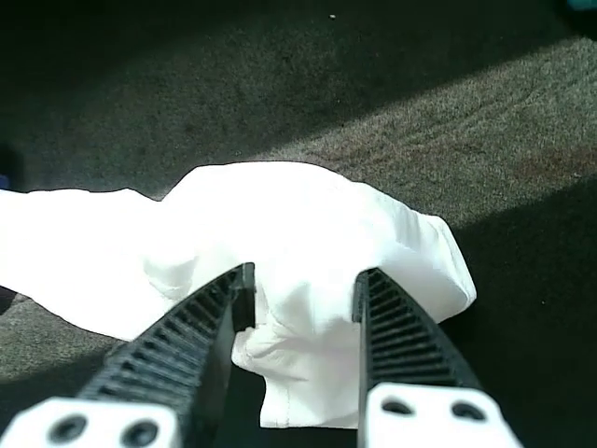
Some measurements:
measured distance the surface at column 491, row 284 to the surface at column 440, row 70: 145 mm
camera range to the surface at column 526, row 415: 244 mm
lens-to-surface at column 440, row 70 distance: 290 mm
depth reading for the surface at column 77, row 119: 307 mm
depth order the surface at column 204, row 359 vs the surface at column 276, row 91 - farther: the surface at column 276, row 91
